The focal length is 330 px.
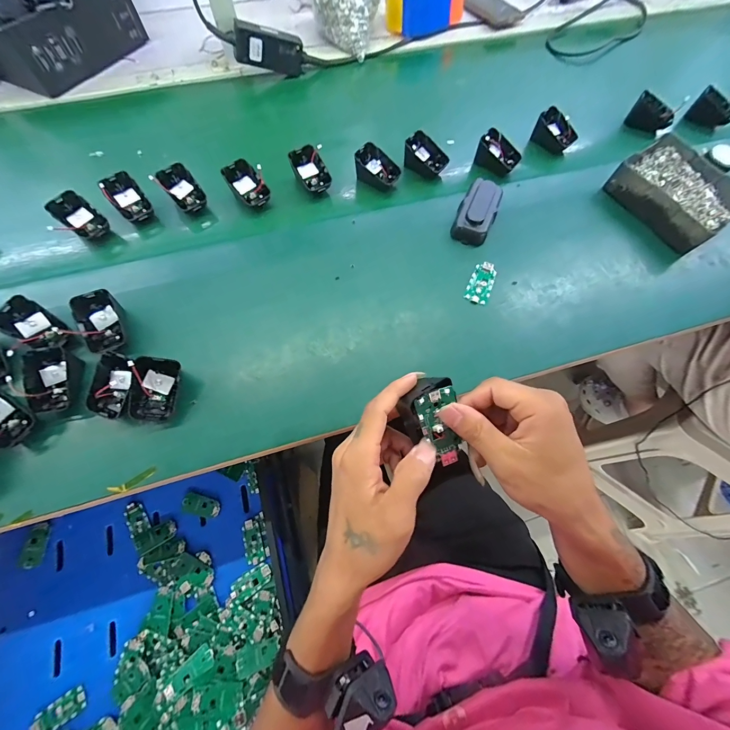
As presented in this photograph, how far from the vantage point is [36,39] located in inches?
20.83

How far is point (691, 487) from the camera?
101.8 centimetres

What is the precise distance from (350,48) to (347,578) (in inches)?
34.43

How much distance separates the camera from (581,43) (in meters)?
0.70

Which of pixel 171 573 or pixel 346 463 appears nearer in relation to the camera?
pixel 346 463

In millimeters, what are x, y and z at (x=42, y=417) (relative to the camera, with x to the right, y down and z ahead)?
(-351, 57, 355)

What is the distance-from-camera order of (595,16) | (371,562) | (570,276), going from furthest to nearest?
1. (595,16)
2. (570,276)
3. (371,562)

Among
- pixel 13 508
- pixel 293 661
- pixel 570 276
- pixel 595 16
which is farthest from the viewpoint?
pixel 595 16

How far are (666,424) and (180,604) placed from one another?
0.96m

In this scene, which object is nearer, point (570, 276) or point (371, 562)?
point (371, 562)

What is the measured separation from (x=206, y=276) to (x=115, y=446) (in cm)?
23.4

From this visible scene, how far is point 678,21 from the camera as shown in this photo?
2.560ft

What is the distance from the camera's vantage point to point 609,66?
72.2cm

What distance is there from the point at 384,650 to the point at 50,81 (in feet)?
3.34

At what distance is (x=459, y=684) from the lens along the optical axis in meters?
0.34

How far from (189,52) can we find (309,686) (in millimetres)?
971

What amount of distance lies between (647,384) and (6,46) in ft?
4.55

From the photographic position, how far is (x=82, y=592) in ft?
1.64

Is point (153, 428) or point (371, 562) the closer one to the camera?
point (371, 562)

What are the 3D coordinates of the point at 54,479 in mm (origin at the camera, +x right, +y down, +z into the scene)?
(-332, 122, 349)

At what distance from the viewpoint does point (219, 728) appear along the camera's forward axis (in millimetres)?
403

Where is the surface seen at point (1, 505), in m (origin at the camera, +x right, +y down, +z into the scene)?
(-0.372, 0.144, 0.334)

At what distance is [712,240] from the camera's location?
0.49 meters
